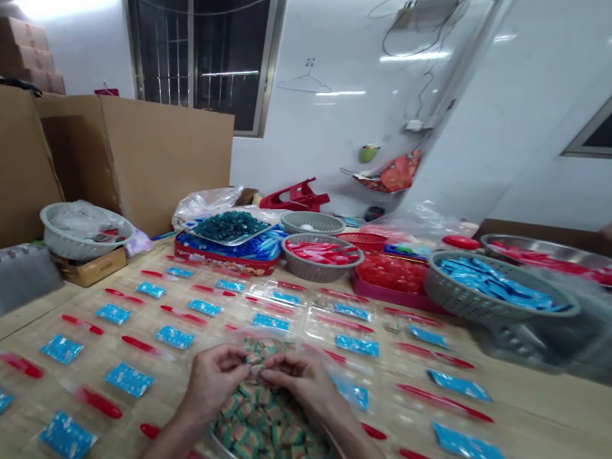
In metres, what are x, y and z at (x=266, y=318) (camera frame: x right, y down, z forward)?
(-0.091, 0.272, 0.565)

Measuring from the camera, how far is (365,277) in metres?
0.79

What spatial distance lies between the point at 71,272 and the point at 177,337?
0.36 m

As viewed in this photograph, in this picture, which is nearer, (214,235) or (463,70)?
(214,235)

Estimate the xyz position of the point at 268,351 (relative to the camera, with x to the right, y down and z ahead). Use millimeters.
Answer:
(-70, 295, 452)

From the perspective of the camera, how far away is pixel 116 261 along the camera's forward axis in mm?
568

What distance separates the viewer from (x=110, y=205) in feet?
1.97

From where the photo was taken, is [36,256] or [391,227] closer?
[36,256]

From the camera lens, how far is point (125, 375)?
0.34 metres

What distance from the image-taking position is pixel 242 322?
0.53 m

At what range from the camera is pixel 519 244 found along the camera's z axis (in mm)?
1285

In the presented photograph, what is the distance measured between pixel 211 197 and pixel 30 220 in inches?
23.79

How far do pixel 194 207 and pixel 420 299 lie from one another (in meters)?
0.76

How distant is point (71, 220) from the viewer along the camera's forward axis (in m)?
0.42

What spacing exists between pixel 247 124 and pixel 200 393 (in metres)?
2.29

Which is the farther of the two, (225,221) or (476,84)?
(476,84)

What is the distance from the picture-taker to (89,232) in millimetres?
478

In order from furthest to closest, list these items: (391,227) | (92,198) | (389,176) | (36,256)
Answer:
(389,176)
(391,227)
(92,198)
(36,256)

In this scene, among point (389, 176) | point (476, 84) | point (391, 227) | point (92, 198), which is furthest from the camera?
point (389, 176)

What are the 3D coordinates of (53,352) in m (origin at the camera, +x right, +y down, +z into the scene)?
(-0.449, 0.308, 0.323)

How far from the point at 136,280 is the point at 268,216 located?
0.55 meters

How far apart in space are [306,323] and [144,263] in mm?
507

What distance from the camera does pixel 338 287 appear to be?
0.78 meters
